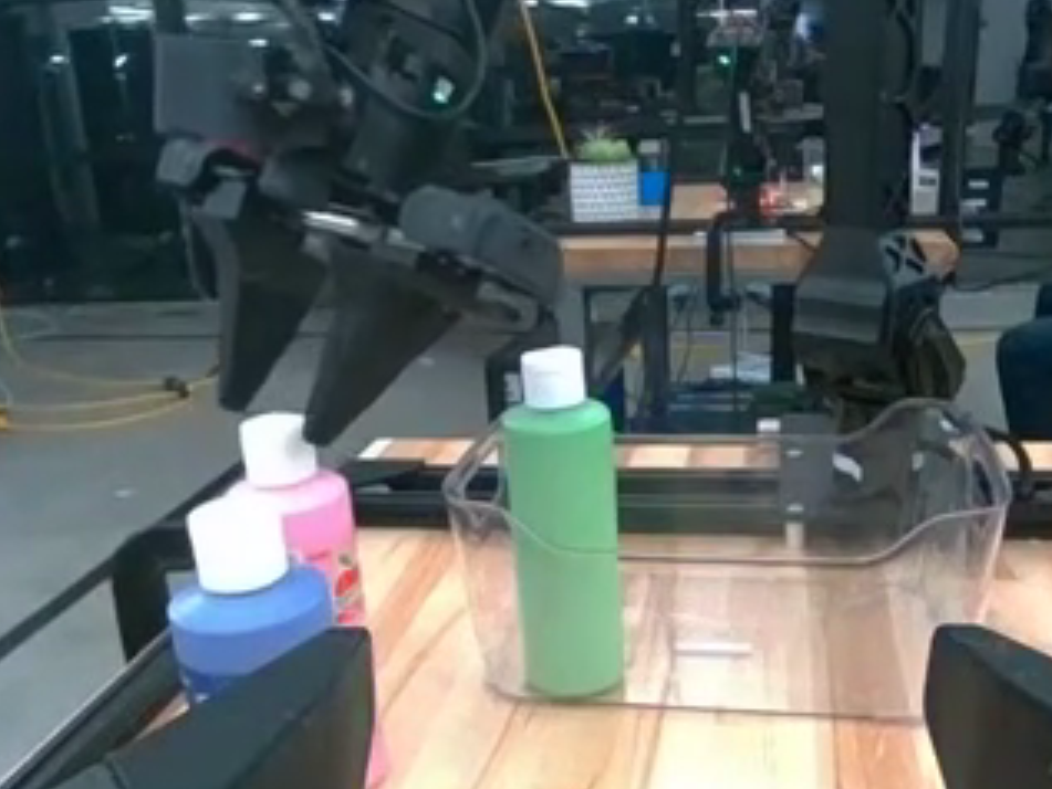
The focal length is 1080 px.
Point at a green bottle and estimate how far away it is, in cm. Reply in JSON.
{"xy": [559, 432], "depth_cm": 46.2}
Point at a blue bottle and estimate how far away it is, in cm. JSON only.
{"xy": [250, 611], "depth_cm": 32.1}
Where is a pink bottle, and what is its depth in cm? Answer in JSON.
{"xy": [310, 492], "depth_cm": 42.1}
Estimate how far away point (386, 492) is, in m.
0.757
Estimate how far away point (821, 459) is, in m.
0.645
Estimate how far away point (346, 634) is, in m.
0.102
